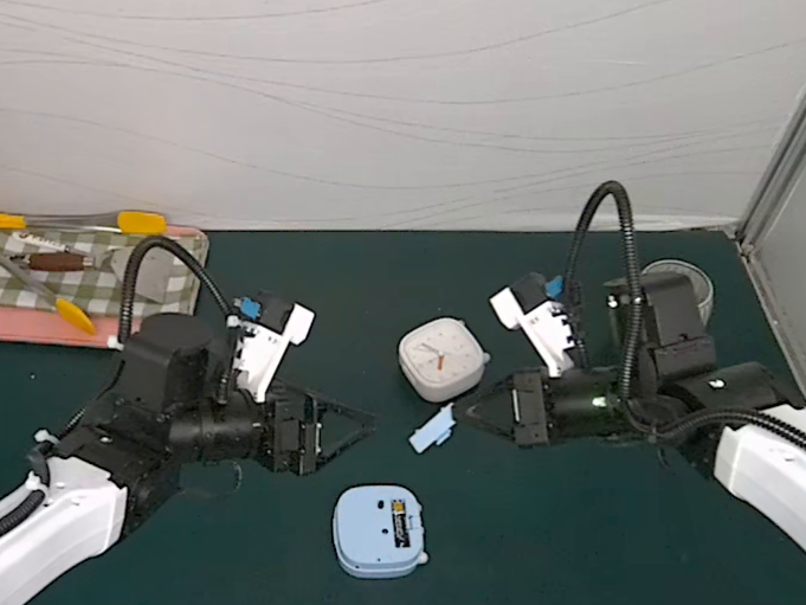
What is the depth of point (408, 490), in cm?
94.6
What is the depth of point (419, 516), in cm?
93.7
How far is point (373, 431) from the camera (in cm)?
75.6
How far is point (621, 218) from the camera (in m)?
0.648
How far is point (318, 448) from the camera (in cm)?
71.9
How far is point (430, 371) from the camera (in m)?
1.050
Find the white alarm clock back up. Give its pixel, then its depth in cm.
(444, 356), 106.3 cm
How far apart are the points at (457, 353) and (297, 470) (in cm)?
41.2
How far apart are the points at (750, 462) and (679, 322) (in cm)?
13.2
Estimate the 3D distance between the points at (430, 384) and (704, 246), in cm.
51.7
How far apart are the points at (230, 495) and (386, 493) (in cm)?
25.4
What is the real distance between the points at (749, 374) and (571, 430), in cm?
15.2
